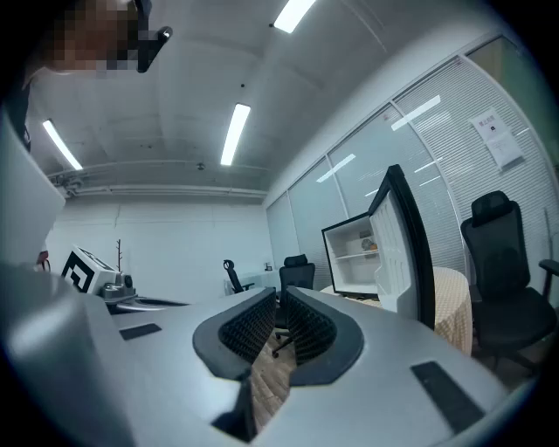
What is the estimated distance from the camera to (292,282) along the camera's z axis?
5.540 ft

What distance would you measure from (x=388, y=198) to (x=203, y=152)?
11.611ft

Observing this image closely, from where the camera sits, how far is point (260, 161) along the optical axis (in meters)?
3.311

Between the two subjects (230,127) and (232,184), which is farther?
(232,184)

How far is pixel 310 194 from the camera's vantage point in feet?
6.948

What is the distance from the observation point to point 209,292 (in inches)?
99.71

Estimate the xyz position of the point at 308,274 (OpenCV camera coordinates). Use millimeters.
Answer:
(382, 675, 1664)

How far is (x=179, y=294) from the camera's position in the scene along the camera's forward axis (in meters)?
2.256

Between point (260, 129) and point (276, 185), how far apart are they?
128.9cm

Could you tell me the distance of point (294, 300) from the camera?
0.089 m

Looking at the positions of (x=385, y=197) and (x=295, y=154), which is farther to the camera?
(x=295, y=154)

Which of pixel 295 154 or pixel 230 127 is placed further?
pixel 295 154

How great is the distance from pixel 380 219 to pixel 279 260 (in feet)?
9.043

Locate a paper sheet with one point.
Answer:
(494, 135)

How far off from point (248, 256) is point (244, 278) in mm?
611

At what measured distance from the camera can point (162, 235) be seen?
2.457m

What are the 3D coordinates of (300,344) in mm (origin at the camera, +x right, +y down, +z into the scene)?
(15, 91, 79)

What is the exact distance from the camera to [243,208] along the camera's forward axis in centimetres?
343.8
